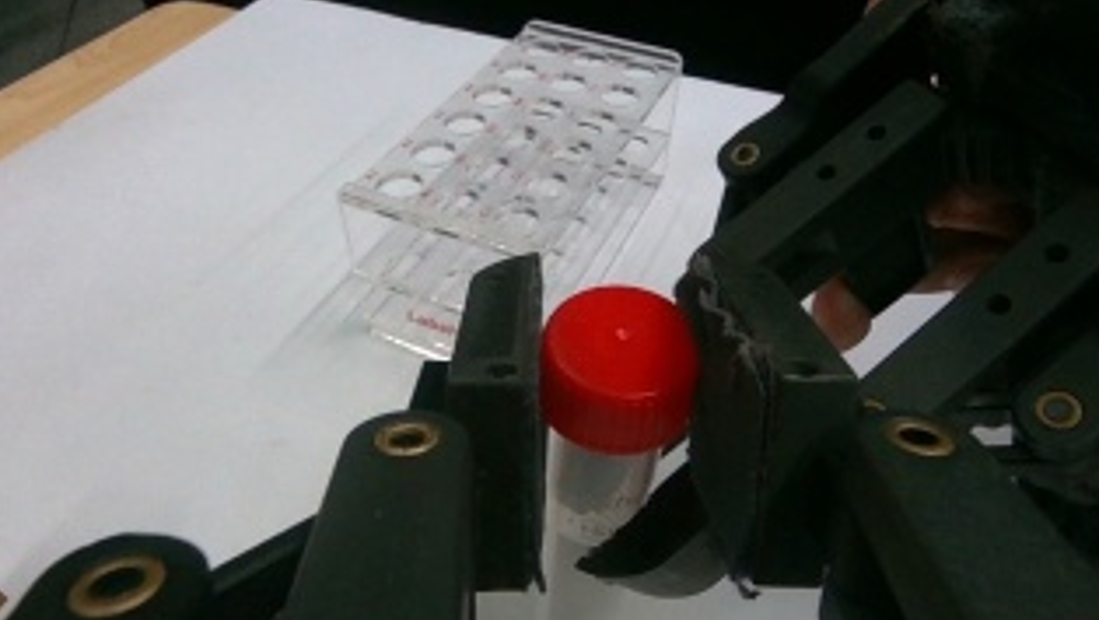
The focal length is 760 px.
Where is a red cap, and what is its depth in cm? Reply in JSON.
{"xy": [621, 366], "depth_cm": 10.0}
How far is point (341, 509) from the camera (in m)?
0.061
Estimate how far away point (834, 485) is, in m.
0.074
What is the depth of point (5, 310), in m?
0.323
